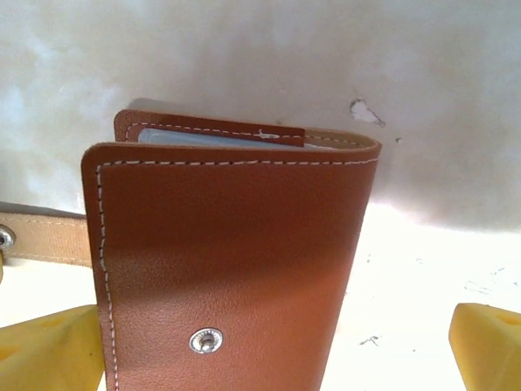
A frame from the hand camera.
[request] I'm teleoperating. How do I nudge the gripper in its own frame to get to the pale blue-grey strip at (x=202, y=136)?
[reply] 2 cm left; 4 cm up; 3 cm forward.
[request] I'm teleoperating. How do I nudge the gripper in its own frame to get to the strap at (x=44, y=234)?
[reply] 9 cm left; 0 cm up; 4 cm forward.
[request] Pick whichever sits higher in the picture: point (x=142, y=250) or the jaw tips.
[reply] Point (x=142, y=250).
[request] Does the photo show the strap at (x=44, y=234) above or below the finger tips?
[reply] Above.
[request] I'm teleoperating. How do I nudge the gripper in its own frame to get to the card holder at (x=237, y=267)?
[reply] 1 cm left; 2 cm up; 0 cm back.
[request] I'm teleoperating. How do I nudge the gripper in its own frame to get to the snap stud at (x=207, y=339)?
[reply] 2 cm left; 0 cm down; 1 cm back.
